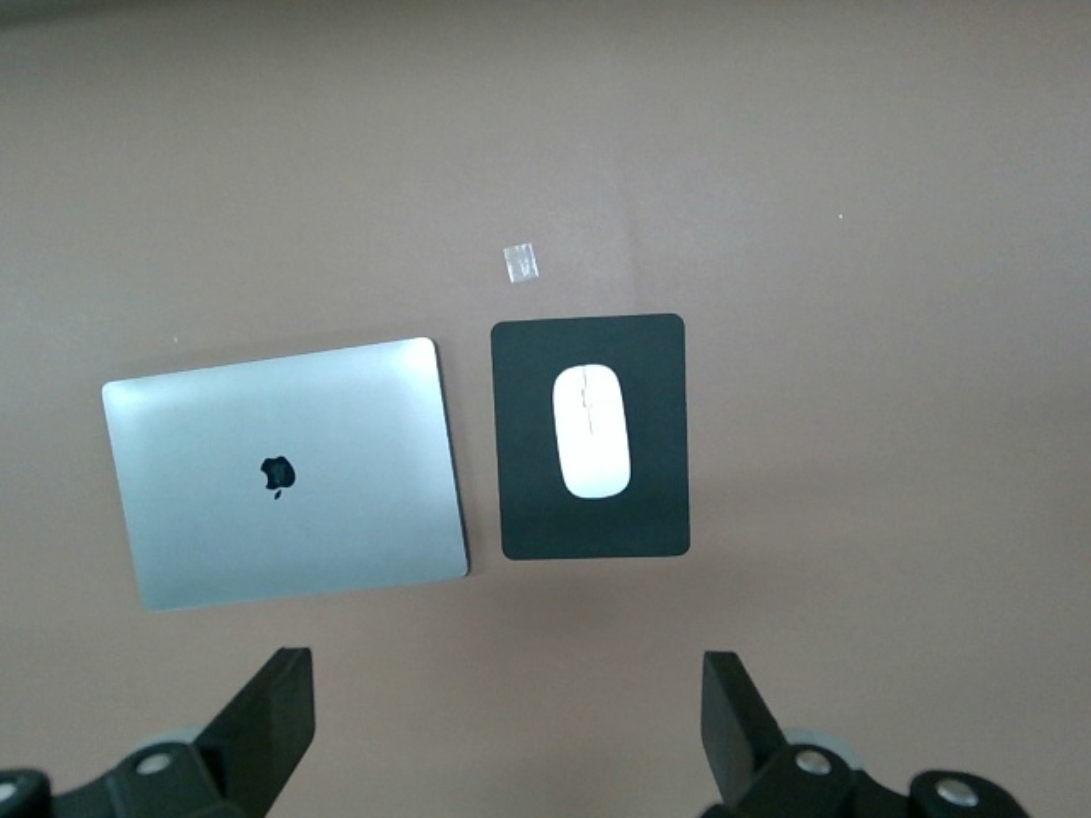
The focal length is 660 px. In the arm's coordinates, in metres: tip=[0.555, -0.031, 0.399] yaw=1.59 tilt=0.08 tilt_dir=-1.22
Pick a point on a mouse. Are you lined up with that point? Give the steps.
Mouse: at (588, 404)
Where the gripper would land: (576, 435)
Gap right in the image: about 0.010 m
Gap up in the image: about 0.025 m
Image right, in the arm's axes = (cos(yaw), sin(yaw)) = (cos(1.59), sin(1.59)) = (-0.019, 1.000)
Image up, in the arm's axes = (-sin(yaw), cos(yaw)) = (-1.000, -0.019)
Move = gap right * image right + gap up * image up = 0.010 * (-0.019, 1.000) + 0.025 * (-1.000, -0.019) = (-0.025, 0.010) m
New position = tip + move = (0.555, -0.031) + (-0.025, 0.010) = (0.530, -0.021) m
Distance to move = sqrt((-0.025)^2 + 0.010^2) = 0.027 m
Lined up (within 0.02 m)? 0.027 >= 0.02, so no
